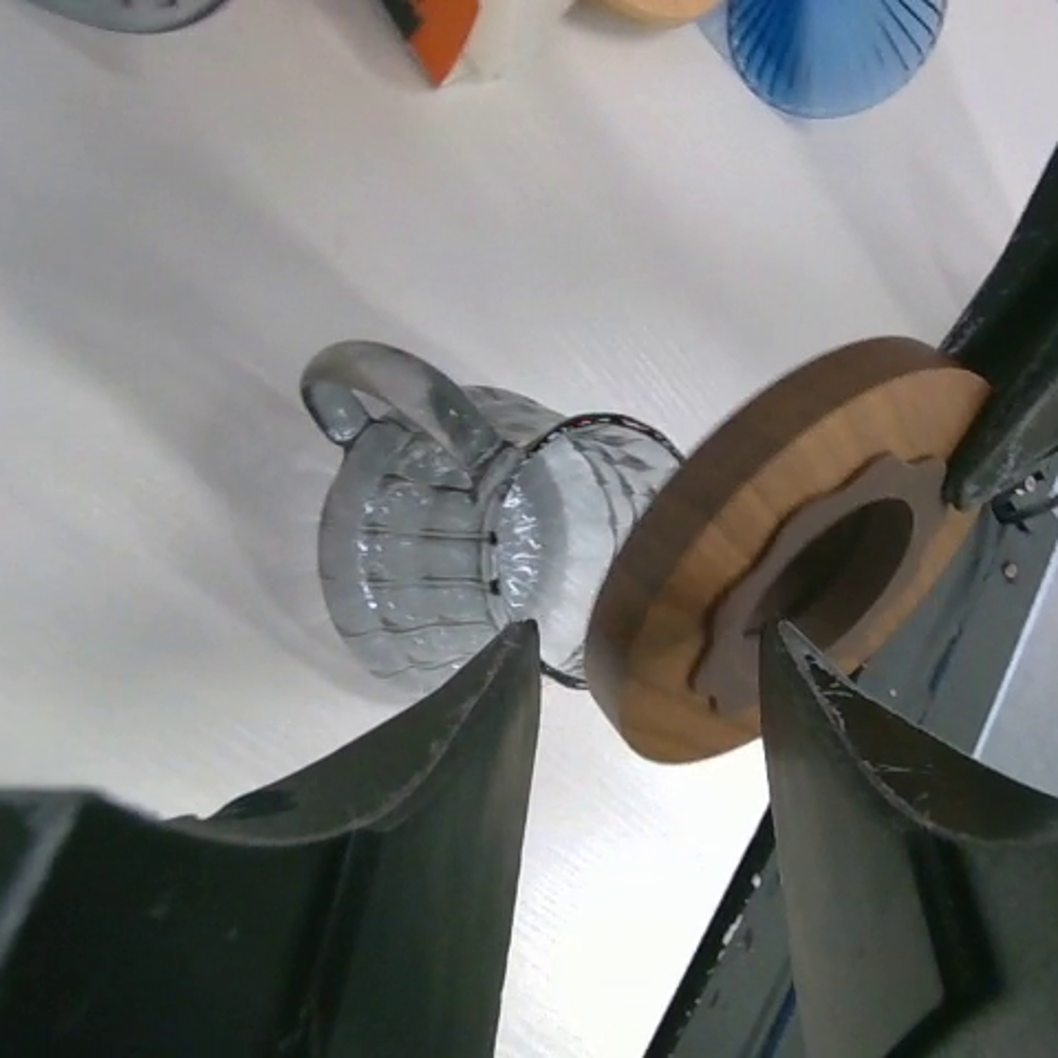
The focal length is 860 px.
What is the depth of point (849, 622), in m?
0.201
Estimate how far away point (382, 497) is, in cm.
25.4
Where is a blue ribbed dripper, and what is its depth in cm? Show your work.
Position in the image: (829, 45)
Edge pixels: (724, 59), (926, 59)
Size in pixels = 926 - 724 = 202 px
Physical size ≈ 9.3 cm
Distance from the camera = focal length * physical size / size in pixels = 860 * 9.3 / 202 = 39.6 cm
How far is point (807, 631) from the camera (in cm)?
20.0
